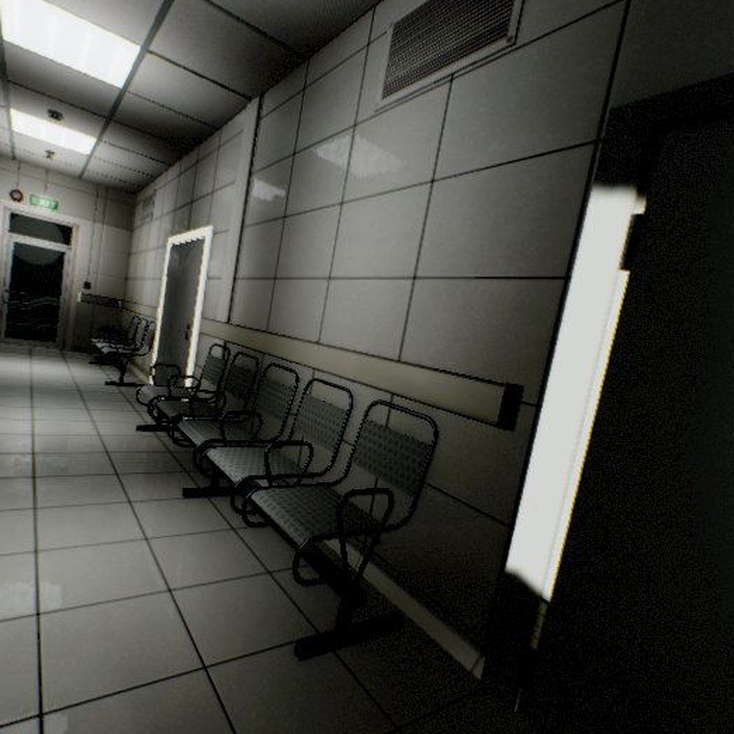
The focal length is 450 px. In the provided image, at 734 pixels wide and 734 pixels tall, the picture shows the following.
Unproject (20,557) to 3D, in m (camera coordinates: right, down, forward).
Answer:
(-1.61, 0.89, 1.95)

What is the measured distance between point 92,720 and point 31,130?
7462 mm

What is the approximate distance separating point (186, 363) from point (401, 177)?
3.65 metres

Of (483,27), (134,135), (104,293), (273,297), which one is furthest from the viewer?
(104,293)

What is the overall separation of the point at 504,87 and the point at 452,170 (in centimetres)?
38

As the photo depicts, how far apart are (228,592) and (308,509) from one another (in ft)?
1.82

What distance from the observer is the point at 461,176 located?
2.20m

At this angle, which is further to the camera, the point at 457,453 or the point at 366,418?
the point at 366,418

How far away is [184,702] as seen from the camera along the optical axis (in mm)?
1398

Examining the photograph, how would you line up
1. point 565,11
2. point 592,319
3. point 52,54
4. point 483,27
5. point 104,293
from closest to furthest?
point 592,319 → point 565,11 → point 483,27 → point 52,54 → point 104,293

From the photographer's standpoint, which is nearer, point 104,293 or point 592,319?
point 592,319

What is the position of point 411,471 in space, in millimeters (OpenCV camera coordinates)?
(205, 496, 2119)

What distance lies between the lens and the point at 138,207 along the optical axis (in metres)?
8.60

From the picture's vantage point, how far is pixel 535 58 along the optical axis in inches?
77.1

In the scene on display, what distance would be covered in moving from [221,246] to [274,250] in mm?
1315

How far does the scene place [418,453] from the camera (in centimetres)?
212

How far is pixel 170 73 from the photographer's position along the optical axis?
4.02 meters

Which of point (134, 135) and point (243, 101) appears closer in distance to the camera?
point (243, 101)

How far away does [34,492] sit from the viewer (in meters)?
2.59

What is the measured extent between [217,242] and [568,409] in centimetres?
422

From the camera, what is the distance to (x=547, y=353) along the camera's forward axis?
1.77m

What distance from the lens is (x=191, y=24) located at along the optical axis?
10.8 feet

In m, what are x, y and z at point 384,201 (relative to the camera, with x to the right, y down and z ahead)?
(0.09, -0.94, 2.63)
